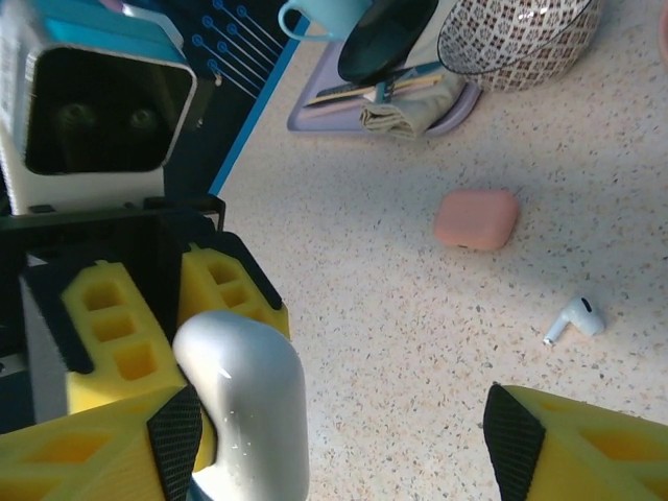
Operator: hey which is further back, the surface at 176,380 or the surface at 473,453
Robot: the surface at 473,453
Operator: Camera-to-surface at 105,331 range (centimeters)?
Robot: around 11 centimetres
Operator: Find the distance between the surface at 82,33 and the camera. Measure in centimeters.
Robot: around 10 centimetres
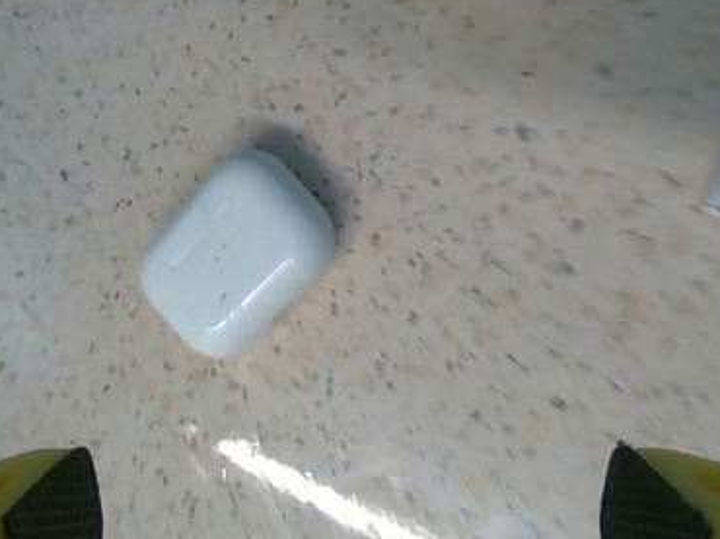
Operator: hey which is further back, the surface at 6,230 or the surface at 621,255
Robot: the surface at 6,230
Operator: Camera-to-surface at 487,162 range (centimeters)?
Robot: around 21 centimetres
Operator: Find the distance between the surface at 674,263 and the camera. Measure in centimeters.
Robot: around 20 centimetres
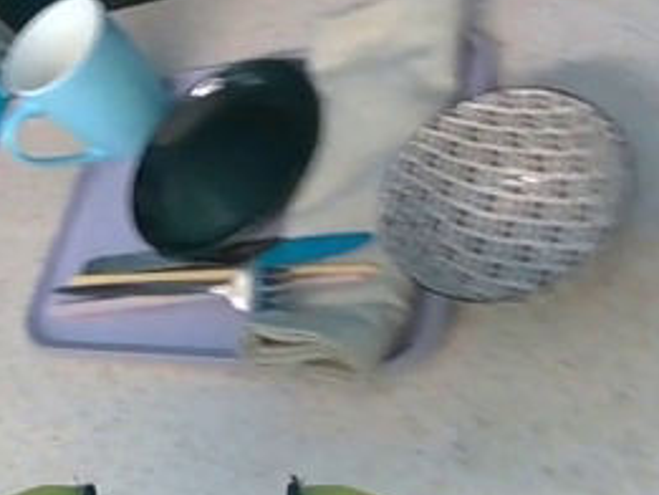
Operator: hey which is further back, the surface at 279,125 or the surface at 518,311
Robot: the surface at 279,125
Operator: Camera-to-surface at 107,172 range (centimeters)?
Robot: around 71 centimetres
Operator: Find the distance between the surface at 3,112 and the camera. Measure in centimeters.
Robot: around 88 centimetres
